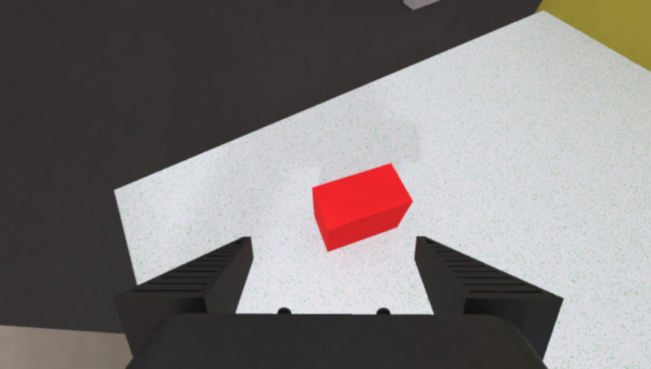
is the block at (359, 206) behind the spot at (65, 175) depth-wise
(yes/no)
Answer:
No.
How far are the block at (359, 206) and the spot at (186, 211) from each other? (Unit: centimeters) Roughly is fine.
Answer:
20 centimeters.
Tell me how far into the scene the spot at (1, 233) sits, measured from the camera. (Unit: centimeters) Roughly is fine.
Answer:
105 centimeters.
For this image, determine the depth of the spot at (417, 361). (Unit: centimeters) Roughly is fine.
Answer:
7 centimeters.
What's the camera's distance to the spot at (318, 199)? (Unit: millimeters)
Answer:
259 millimeters.
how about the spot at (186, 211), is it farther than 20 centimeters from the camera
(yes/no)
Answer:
Yes.
